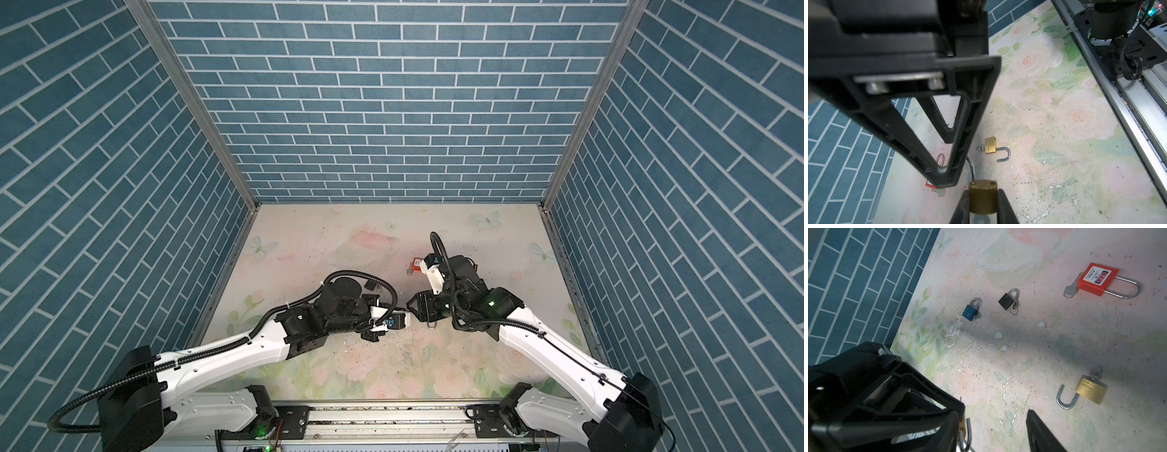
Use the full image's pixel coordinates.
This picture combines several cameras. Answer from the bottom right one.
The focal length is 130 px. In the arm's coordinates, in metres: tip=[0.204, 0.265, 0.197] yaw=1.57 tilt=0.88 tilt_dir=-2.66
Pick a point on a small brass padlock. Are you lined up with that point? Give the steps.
Small brass padlock: pixel (1090, 390)
Where the gripper would land if lowered vertically: (1035, 396)
Error right in the picture ~ 0.088 m
Error up in the picture ~ 0.013 m
Picture right, in the arm's axes = (cos(yaw), sin(yaw)) = (cos(1.57), sin(1.57)) = (0.001, 1.000)
Picture up, in the arm's axes = (-sin(yaw), cos(yaw)) = (-1.000, 0.001)
Move = error right * picture right + error up * picture up = 0.088 * (0.001, 1.000) + 0.013 * (-1.000, 0.001) = (-0.013, 0.088) m
New position = tip + move = (0.204, 0.265) + (-0.013, 0.088) = (0.191, 0.353) m
Length of the move = sqrt((-0.013)**2 + 0.088**2) = 0.089 m
Lined up (within 0.02 m)? 0.089 >= 0.02, so no
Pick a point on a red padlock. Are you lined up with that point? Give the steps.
Red padlock: pixel (1095, 279)
Where the gripper would land if lowered vertically: (1035, 396)
Error right in the picture ~ 0.125 m
Error up in the picture ~ 0.186 m
Picture right, in the arm's axes = (cos(yaw), sin(yaw)) = (cos(1.57), sin(1.57)) = (0.001, 1.000)
Picture up, in the arm's axes = (-sin(yaw), cos(yaw)) = (-1.000, 0.001)
Move = error right * picture right + error up * picture up = 0.125 * (0.001, 1.000) + 0.186 * (-1.000, 0.001) = (-0.186, 0.125) m
New position = tip + move = (0.204, 0.265) + (-0.186, 0.125) = (0.018, 0.390) m
Length of the move = sqrt((-0.186)**2 + 0.125**2) = 0.224 m
Lined up (within 0.02 m)? 0.224 >= 0.02, so no
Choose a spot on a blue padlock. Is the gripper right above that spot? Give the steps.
Blue padlock: pixel (969, 311)
Where the gripper would land if lowered vertically: (1035, 396)
Error right in the picture ~ -0.154 m
Error up in the picture ~ 0.209 m
Picture right, in the arm's axes = (cos(yaw), sin(yaw)) = (cos(1.57), sin(1.57)) = (0.001, 1.000)
Picture up, in the arm's axes = (-sin(yaw), cos(yaw)) = (-1.000, 0.001)
Move = error right * picture right + error up * picture up = -0.154 * (0.001, 1.000) + 0.209 * (-1.000, 0.001) = (-0.209, -0.154) m
New position = tip + move = (0.204, 0.265) + (-0.209, -0.154) = (-0.005, 0.111) m
Length of the move = sqrt((-0.209)**2 + (-0.154)**2) = 0.260 m
Lined up (within 0.02 m)? 0.260 >= 0.02, so no
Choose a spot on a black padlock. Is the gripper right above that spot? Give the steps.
Black padlock: pixel (1006, 300)
Where the gripper would land if lowered vertically: (1035, 396)
Error right in the picture ~ -0.043 m
Error up in the picture ~ 0.205 m
Picture right, in the arm's axes = (cos(yaw), sin(yaw)) = (cos(1.57), sin(1.57)) = (0.001, 1.000)
Picture up, in the arm's axes = (-sin(yaw), cos(yaw)) = (-1.000, 0.001)
Move = error right * picture right + error up * picture up = -0.043 * (0.001, 1.000) + 0.205 * (-1.000, 0.001) = (-0.205, -0.043) m
New position = tip + move = (0.204, 0.265) + (-0.205, -0.043) = (-0.001, 0.222) m
Length of the move = sqrt((-0.205)**2 + (-0.043)**2) = 0.209 m
Lined up (within 0.02 m)? 0.209 >= 0.02, so no
